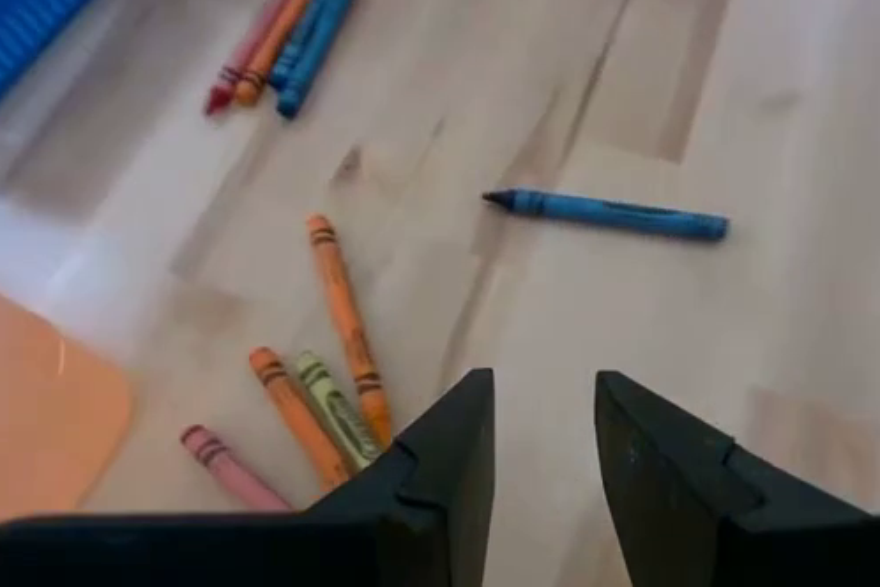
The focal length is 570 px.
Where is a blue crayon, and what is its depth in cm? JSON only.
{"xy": [652, 220], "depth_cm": 21.1}
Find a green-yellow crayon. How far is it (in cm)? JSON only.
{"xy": [334, 411], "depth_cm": 18.9}
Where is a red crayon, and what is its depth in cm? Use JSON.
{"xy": [200, 441], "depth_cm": 18.9}
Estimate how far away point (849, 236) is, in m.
0.21
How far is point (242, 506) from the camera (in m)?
0.18
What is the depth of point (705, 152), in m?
0.23
